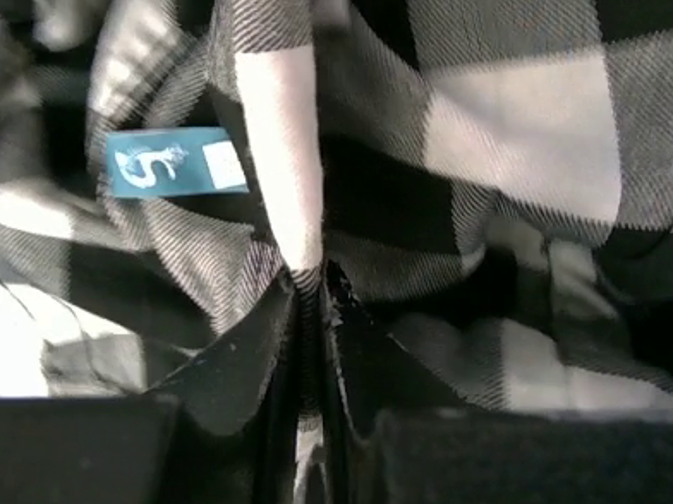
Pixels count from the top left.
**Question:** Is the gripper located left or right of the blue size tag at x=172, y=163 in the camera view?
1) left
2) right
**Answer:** 2

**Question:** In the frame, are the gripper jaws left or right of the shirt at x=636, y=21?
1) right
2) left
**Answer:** 2

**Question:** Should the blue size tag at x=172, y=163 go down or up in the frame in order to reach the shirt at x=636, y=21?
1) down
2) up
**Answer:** 2

